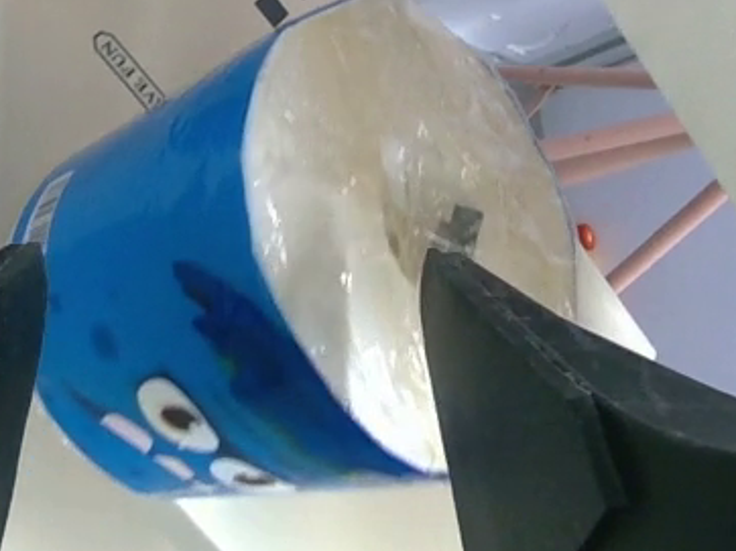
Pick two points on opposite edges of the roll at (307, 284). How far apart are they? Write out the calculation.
Actual size ≈ 13.6 cm
Opposite edges: (67, 435), (533, 144)
Apparent size = √((533 - 67)² + (435 - 144)²) = 549 px
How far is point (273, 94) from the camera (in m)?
0.173
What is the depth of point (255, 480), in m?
0.196
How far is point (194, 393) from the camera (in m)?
0.183
